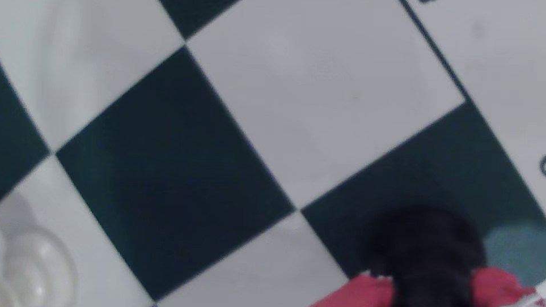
Tell me the distance between the camera and pixel x=281, y=167.
A) 12.8cm B) 8.7cm
A) 12.8cm
camera to pixel x=367, y=127 distance pls
A) 17.7cm B) 12.4cm C) 25.4cm
B) 12.4cm
Can you measure pixel x=406, y=241 to pixel x=150, y=46?
A) 2.7cm B) 1.3cm C) 0.6cm D) 5.9cm
D) 5.9cm
Next, the distance between pixel x=520, y=192 and pixel x=367, y=127.
A) 6.4cm B) 3.0cm
B) 3.0cm
Compute the depth of pixel x=406, y=241 in camera coordinates.
A) 23.5cm B) 11.4cm
B) 11.4cm
How far is it from pixel x=235, y=263 over to pixel x=281, y=167?
A) 2.1cm B) 1.0cm
A) 2.1cm
Checking: how far is pixel x=235, y=263 from my camera right now?
A) 58.1cm B) 121.5cm C) 27.8cm D) 13.3cm
D) 13.3cm
At what distance from the camera does pixel x=164, y=208 appear?
A) 13.4cm B) 9.0cm
A) 13.4cm
